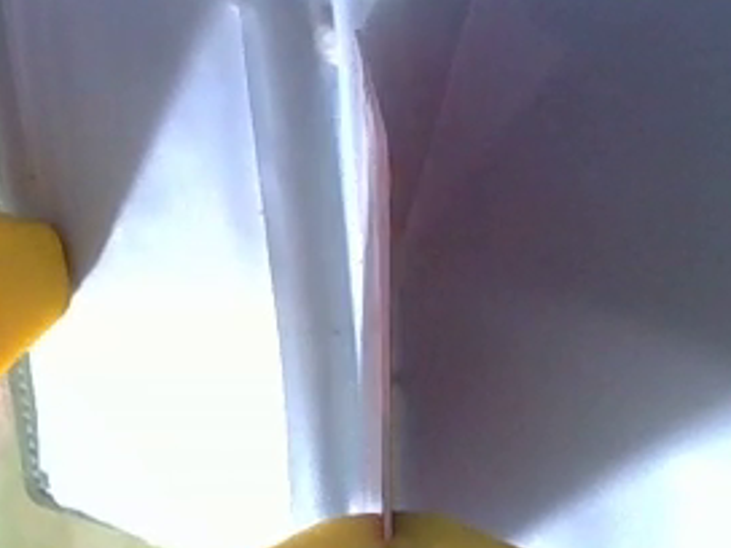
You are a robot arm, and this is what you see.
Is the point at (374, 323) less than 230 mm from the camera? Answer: Yep.
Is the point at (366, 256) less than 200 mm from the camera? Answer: Yep.
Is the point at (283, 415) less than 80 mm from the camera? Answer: Nope.
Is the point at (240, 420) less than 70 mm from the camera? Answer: Nope.
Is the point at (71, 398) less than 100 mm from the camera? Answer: Nope.
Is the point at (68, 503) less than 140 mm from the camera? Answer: Nope.
